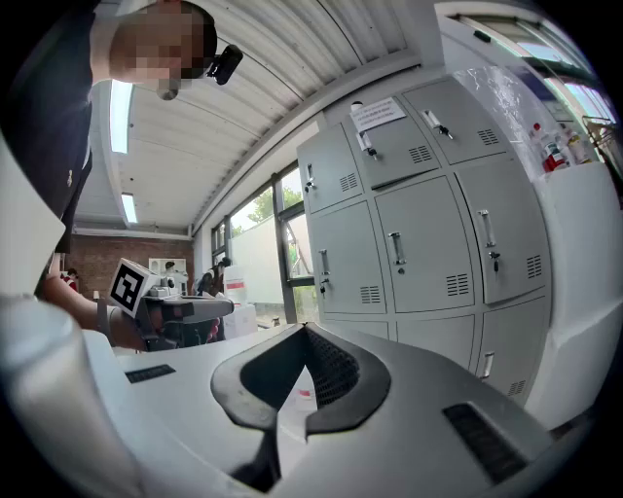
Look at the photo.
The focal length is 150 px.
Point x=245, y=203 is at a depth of 2.50 m.
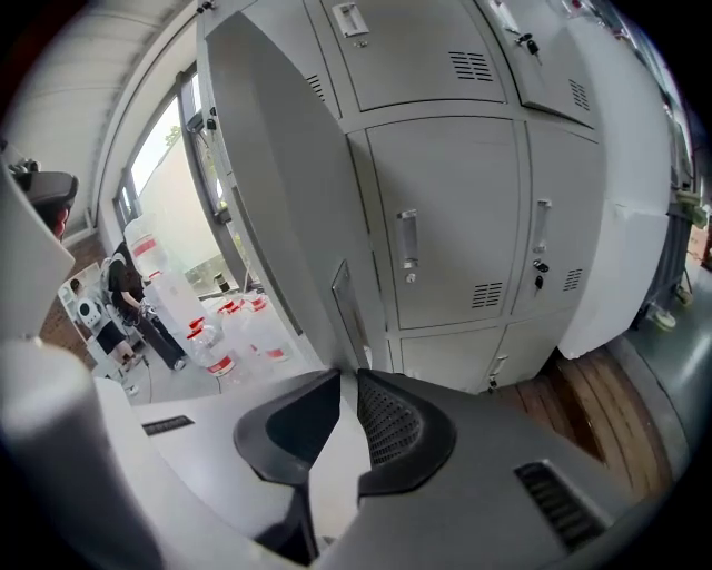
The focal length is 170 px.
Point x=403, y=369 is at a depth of 0.49 m.
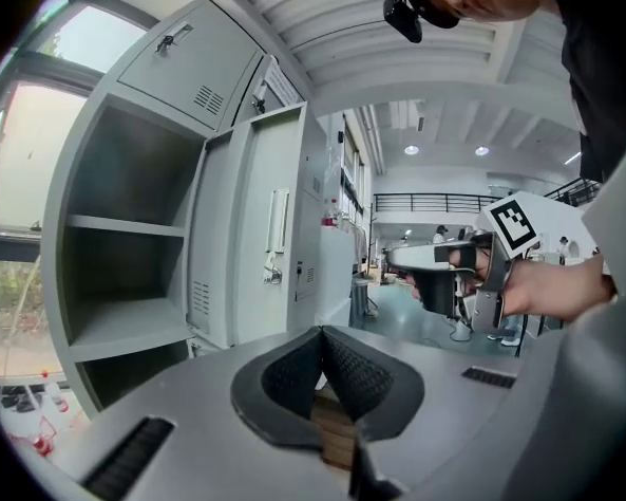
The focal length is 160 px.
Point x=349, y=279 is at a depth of 1.22 m.
